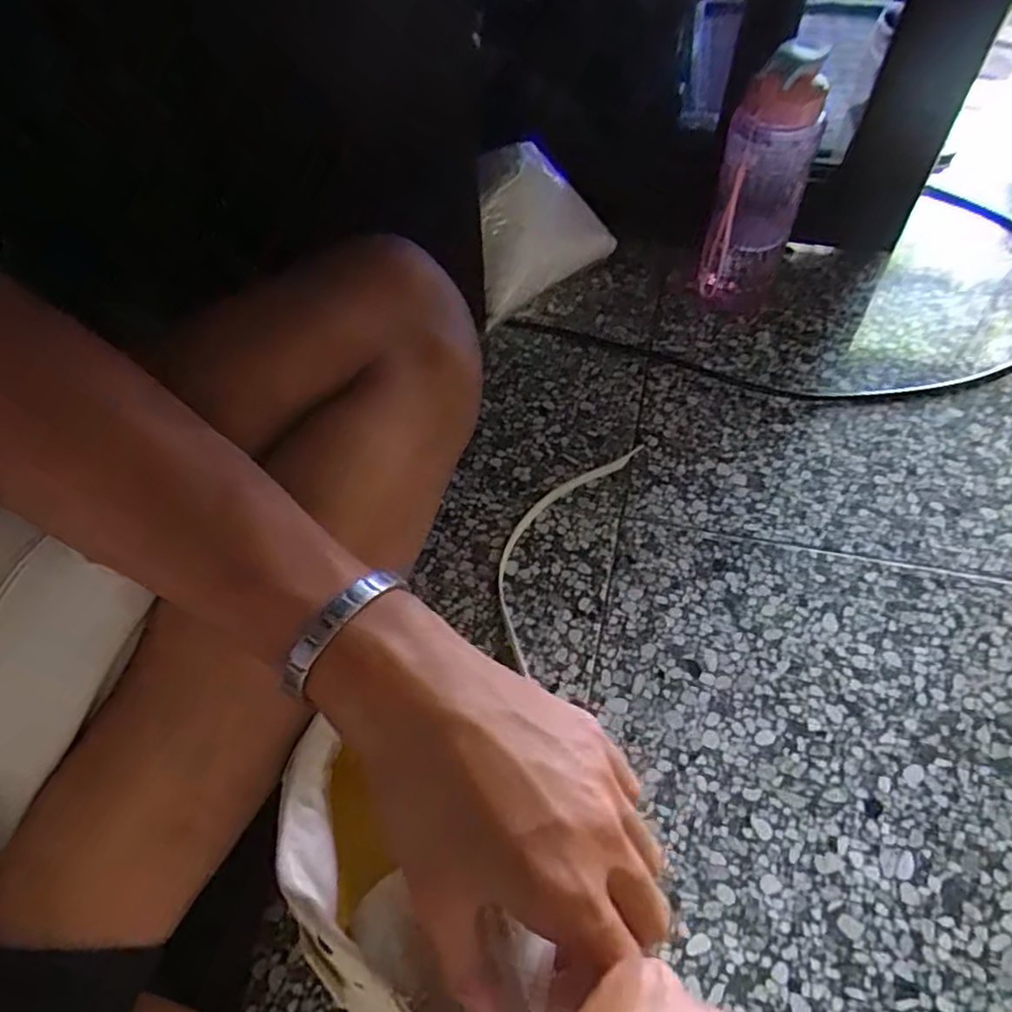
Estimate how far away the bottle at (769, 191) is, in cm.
55.8
